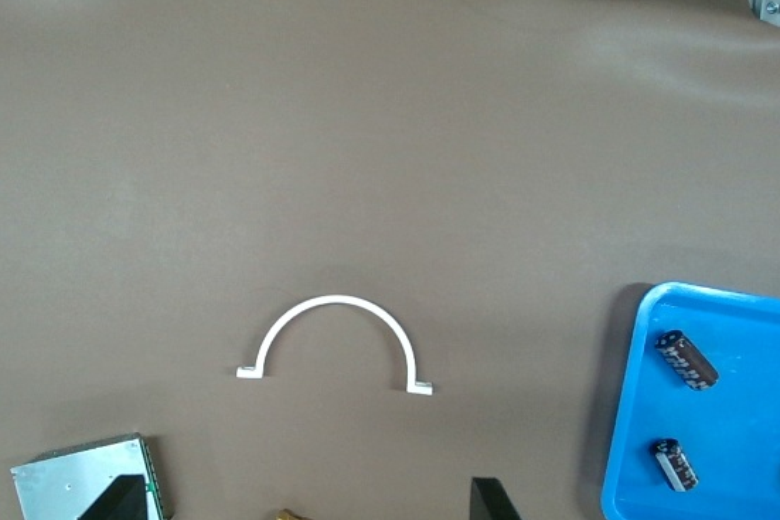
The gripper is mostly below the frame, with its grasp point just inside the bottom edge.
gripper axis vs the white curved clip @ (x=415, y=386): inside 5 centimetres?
no
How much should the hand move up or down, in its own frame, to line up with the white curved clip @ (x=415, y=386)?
5.9 centimetres down
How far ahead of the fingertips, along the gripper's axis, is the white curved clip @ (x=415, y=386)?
38.6 centimetres
